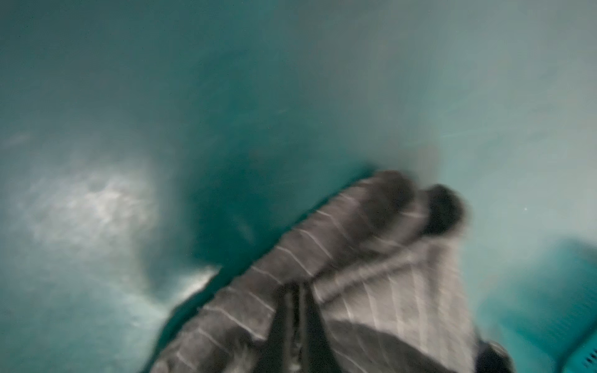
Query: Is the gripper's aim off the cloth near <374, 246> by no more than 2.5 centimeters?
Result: no
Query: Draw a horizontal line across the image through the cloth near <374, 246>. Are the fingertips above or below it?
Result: In the image, the fingertips are below the cloth near <374, 246>.
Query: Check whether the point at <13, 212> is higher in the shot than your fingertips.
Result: Yes.
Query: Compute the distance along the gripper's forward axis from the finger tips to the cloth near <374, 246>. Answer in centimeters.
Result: 1.5 centimeters in the pointing direction.
